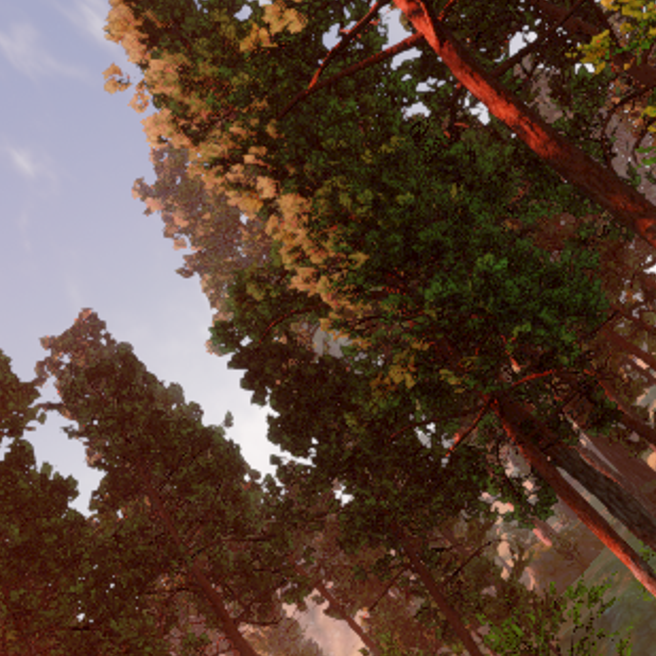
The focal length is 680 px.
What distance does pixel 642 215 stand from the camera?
17.8 meters

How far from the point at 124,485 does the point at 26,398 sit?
37.8 ft

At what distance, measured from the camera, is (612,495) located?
21.0 m

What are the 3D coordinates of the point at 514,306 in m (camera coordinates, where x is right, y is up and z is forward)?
(5.11, 0.54, 18.93)

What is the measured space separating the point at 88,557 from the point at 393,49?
2337cm

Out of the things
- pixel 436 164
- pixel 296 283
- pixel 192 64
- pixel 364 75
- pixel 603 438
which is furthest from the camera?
pixel 603 438

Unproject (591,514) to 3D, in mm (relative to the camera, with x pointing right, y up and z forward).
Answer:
(7218, -5187, 18797)

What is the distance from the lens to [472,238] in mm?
20397

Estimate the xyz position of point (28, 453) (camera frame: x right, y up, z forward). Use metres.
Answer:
(-14.49, -6.10, 32.09)

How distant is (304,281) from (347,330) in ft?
6.36

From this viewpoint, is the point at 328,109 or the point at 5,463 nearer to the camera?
the point at 328,109

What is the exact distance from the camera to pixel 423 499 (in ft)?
94.3

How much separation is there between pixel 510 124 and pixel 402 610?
4730cm

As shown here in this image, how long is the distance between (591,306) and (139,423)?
24463 mm

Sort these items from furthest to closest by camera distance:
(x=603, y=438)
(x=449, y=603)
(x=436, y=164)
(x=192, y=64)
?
(x=603, y=438)
(x=449, y=603)
(x=192, y=64)
(x=436, y=164)

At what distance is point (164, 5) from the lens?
1162 inches

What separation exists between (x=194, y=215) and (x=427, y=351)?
5583cm

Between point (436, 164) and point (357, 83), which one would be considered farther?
point (357, 83)

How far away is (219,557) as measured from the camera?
33479mm

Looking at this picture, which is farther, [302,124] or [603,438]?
[603,438]

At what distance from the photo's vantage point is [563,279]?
21.1 m

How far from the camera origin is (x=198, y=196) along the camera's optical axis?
252 feet

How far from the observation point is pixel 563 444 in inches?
871
